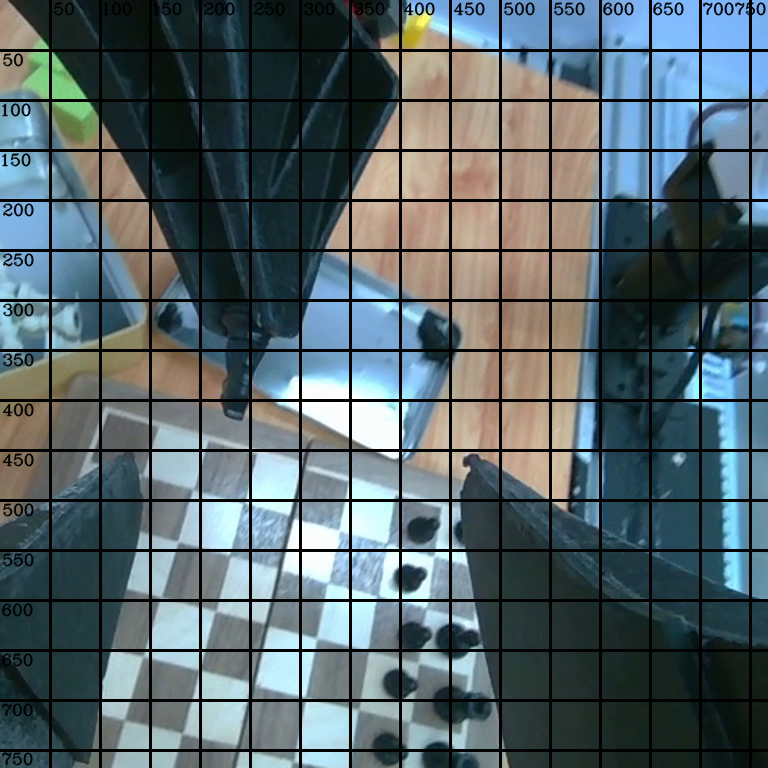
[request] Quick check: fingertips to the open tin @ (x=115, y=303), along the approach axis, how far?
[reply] about 24.8 cm
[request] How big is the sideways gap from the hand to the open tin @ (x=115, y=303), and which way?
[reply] left by 12.4 cm
